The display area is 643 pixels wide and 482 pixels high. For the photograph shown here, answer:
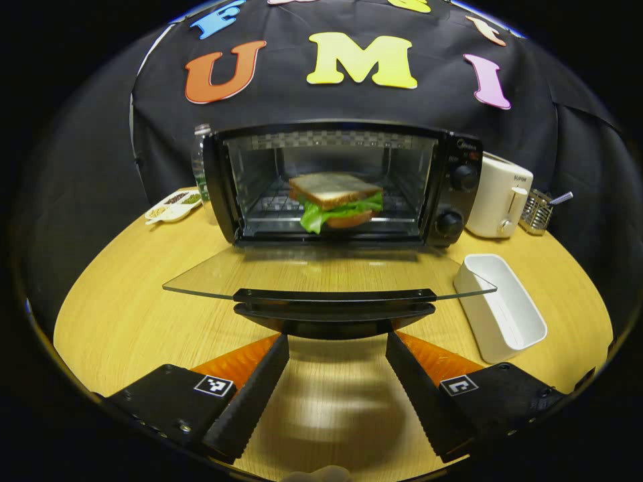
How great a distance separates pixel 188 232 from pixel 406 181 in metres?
0.41

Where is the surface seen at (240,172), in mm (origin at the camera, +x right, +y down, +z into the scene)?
(-113, -107, 265)

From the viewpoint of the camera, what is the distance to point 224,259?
11.78 inches

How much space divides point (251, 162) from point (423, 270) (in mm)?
304

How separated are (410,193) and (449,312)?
0.639 ft

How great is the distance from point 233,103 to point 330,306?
0.72 metres

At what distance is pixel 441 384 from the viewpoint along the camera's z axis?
0.198 ft

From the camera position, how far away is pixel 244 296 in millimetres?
125

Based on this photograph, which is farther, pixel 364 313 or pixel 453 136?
pixel 453 136

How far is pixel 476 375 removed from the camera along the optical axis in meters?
0.06

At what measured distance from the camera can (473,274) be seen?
179 millimetres

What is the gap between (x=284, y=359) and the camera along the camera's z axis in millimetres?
127

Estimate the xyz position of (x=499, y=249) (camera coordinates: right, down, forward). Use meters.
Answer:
(0.310, 0.014, 0.277)

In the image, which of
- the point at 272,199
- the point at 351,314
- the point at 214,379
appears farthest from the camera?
the point at 272,199

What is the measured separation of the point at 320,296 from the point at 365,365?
4.02 inches

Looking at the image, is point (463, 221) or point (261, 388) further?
point (463, 221)

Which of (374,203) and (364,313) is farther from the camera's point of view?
(374,203)

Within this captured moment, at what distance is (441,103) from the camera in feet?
1.50

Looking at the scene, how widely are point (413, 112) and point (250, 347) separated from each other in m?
0.72

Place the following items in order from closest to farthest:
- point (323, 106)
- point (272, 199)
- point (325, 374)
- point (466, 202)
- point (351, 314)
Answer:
point (351, 314) → point (325, 374) → point (466, 202) → point (272, 199) → point (323, 106)

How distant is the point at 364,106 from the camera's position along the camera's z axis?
0.50 m

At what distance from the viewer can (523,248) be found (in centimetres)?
27.2

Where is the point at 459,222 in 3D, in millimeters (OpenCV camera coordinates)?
(176, -28, 231)
